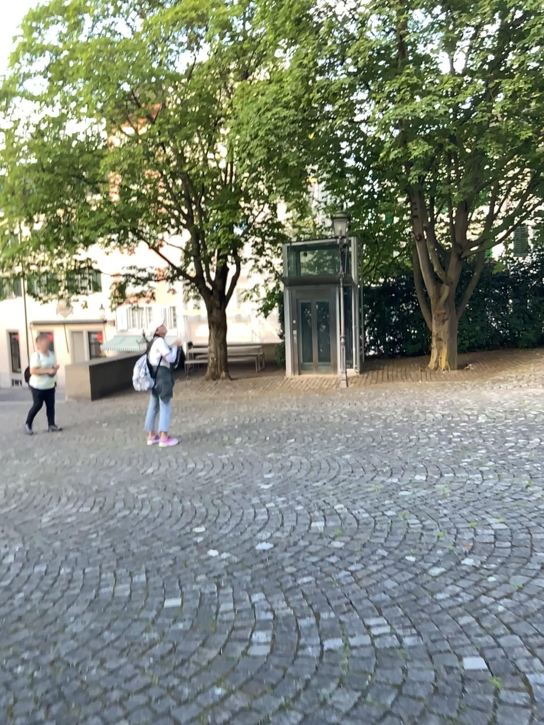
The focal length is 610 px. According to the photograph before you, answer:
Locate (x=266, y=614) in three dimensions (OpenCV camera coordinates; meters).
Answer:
(-0.02, 1.18, 2.76)

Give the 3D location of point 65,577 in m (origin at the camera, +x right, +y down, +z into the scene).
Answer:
(-1.18, 1.28, 3.49)

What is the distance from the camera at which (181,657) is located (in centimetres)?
248

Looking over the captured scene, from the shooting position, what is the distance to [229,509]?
4.44 metres

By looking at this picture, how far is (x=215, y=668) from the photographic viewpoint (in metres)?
2.37

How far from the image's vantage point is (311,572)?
3166 mm

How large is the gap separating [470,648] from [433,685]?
284mm

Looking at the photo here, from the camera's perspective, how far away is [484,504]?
3.94 metres

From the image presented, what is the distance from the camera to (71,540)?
13.5 feet

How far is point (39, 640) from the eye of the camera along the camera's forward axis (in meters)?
2.76

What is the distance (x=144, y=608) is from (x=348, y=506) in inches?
67.0

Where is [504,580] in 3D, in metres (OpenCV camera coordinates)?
(1.09, 1.06, 2.84)

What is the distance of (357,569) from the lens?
3.14 m

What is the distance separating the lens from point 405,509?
3990 mm
